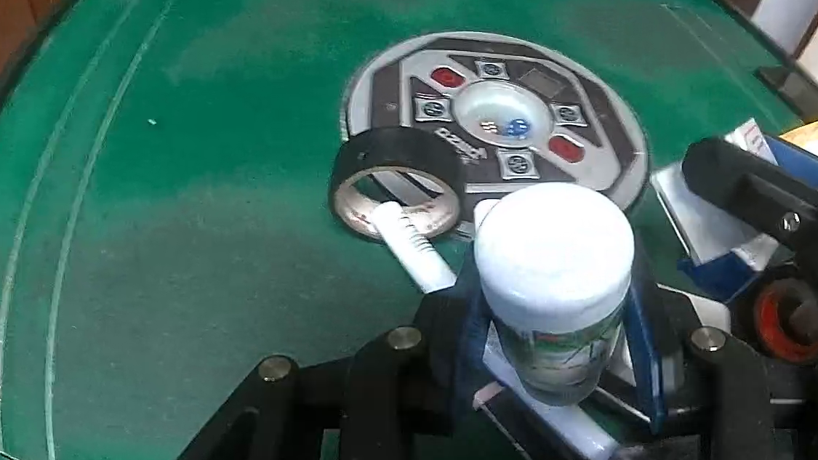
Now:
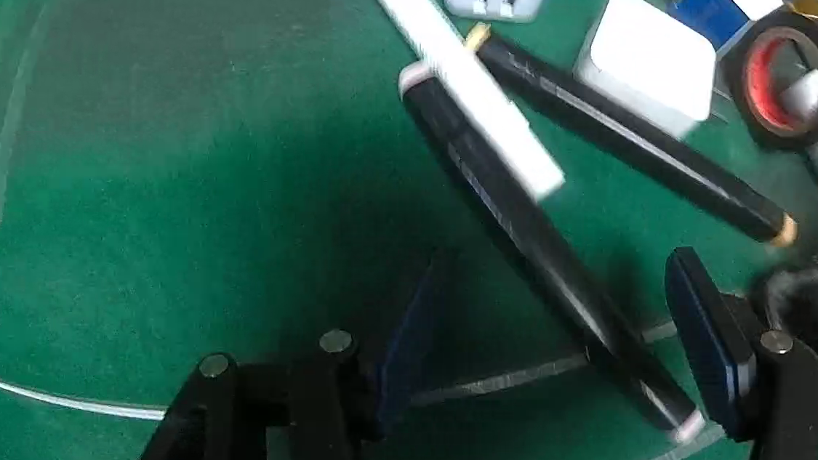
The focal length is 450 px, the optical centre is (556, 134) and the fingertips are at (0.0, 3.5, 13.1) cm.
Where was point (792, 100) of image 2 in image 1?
[797, 324]
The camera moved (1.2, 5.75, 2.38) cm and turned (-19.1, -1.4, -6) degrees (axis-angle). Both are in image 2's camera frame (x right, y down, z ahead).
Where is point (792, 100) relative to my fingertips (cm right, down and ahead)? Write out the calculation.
Match in image 1: (797, 324)
Lens distortion: too large to triangulate
Estimated depth ≈ 19.0 cm
Right of the camera ≈ 11.1 cm
Down from the camera ≈ -1.6 cm
Offset = (right, down, depth) - fingertips = (11.1, -1.6, 19.0) - (0.0, 3.5, 13.1) = (11.1, -5.1, 5.9) cm
Would closing now pinch that exact spot? no
